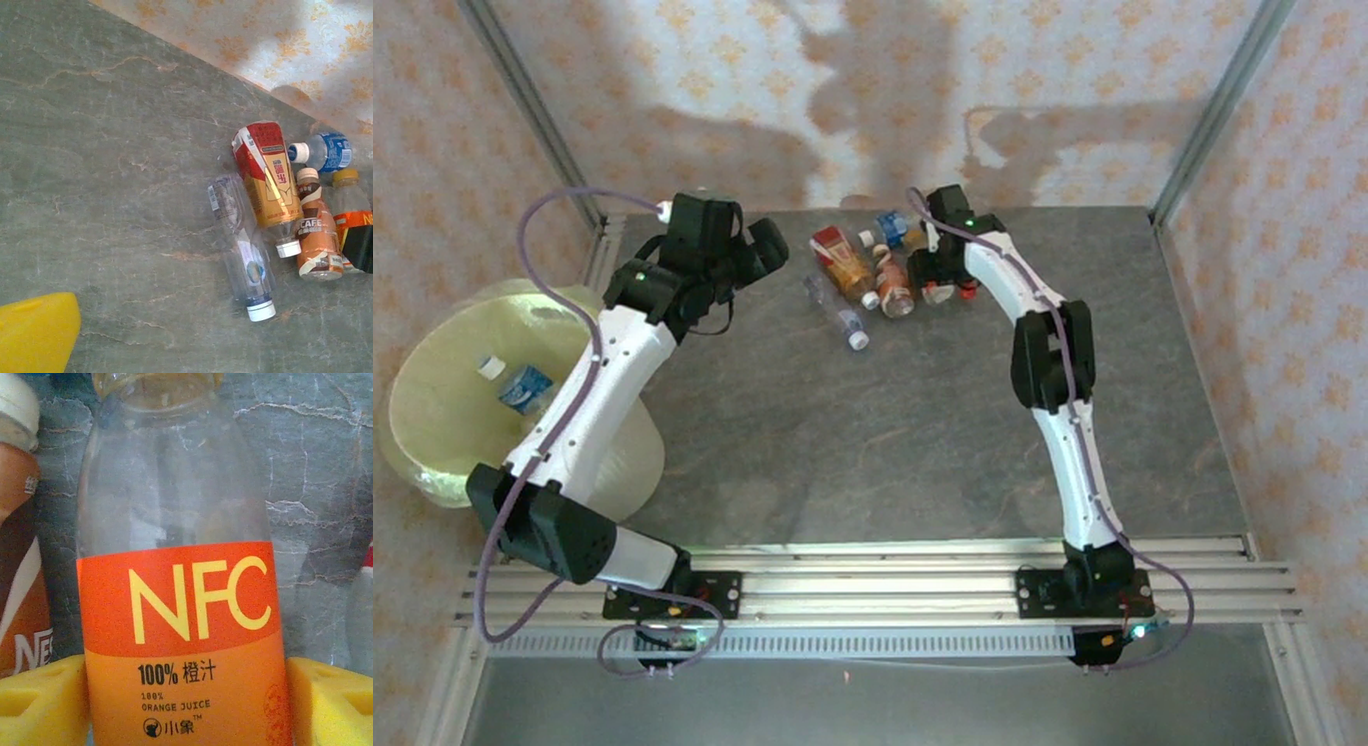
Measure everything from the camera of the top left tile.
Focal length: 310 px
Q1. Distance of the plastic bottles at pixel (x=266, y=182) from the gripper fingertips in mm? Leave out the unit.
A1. 308

